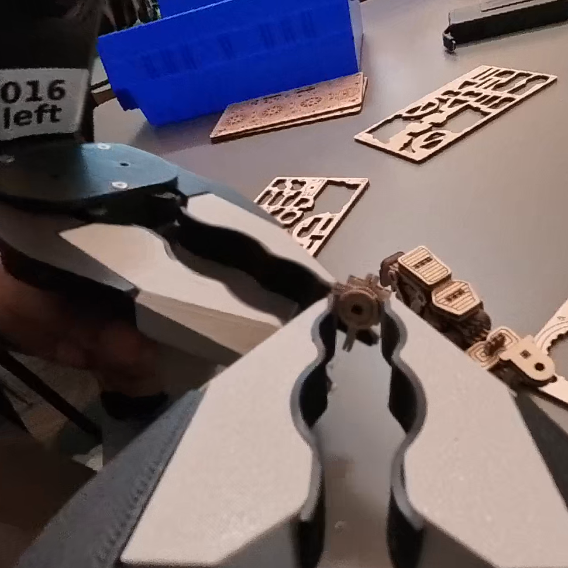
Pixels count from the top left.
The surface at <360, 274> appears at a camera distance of twenty-nine centimetres.
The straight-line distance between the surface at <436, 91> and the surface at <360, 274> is twenty-seven centimetres.
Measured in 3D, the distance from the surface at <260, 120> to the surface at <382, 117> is fourteen centimetres.
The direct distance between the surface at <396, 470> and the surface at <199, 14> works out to fifty-seven centimetres.
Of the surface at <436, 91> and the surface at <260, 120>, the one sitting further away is the surface at <260, 120>.
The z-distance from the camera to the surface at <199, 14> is fifty-five centimetres.
